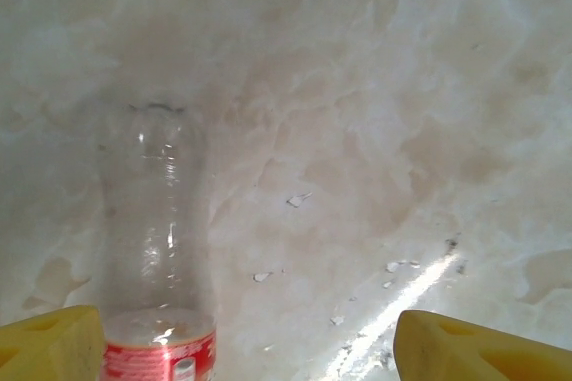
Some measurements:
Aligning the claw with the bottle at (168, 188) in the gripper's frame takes 5.0 centimetres left and 3.8 centimetres down.
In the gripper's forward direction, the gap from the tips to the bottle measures 14.9 centimetres.
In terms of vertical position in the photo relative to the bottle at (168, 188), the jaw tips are further down.
